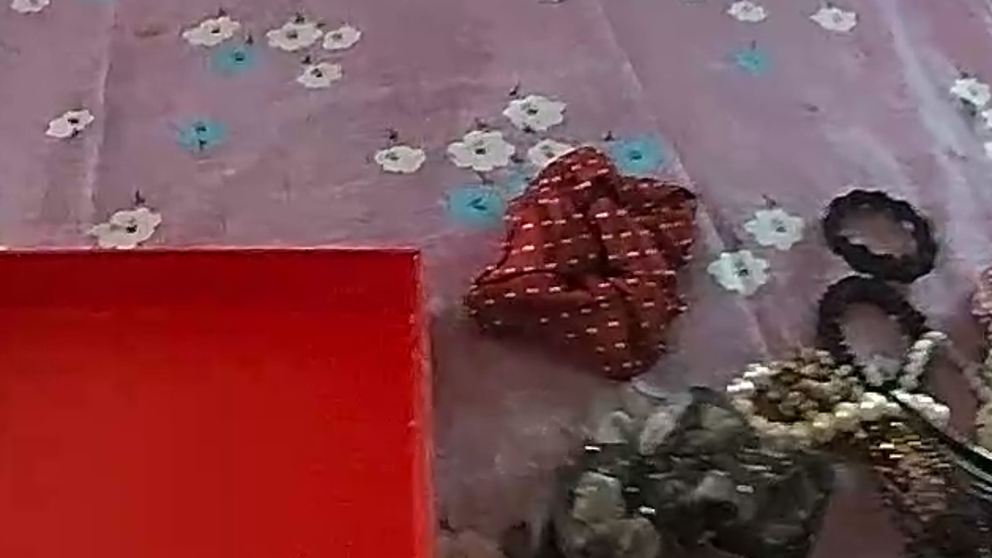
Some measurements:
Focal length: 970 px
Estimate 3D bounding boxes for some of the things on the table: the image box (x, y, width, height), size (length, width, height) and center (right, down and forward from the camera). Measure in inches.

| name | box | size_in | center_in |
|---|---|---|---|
| red polka dot scrunchie | [465, 148, 231, 232] | [3.1, 2.8, 1.4] | [1.4, -0.3, 14.2] |

